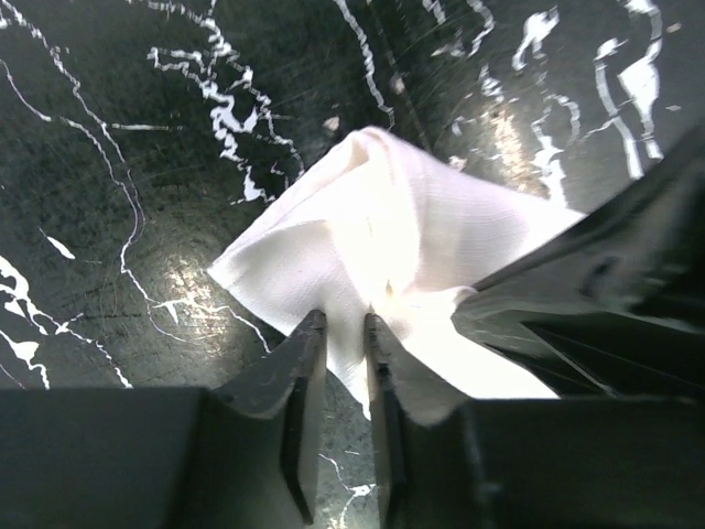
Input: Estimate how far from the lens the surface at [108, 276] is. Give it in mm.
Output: It's 149 mm away.
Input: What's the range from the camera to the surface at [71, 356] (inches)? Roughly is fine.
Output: Depth: 6 in.
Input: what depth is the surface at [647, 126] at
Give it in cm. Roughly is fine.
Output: That's 17 cm.
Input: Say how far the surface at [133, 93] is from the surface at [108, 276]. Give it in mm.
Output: Roughly 62 mm in a straight line.
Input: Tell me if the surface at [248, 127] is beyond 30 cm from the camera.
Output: Nope.
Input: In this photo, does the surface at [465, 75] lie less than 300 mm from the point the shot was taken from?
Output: Yep.
